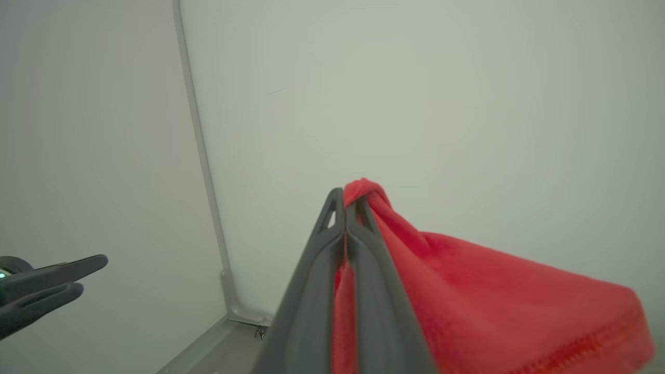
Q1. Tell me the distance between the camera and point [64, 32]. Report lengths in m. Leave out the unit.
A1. 0.591

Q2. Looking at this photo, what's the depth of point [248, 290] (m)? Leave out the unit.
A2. 1.117

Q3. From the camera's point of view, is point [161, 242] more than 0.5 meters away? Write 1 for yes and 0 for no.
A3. 1

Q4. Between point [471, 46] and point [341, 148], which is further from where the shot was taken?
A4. point [341, 148]

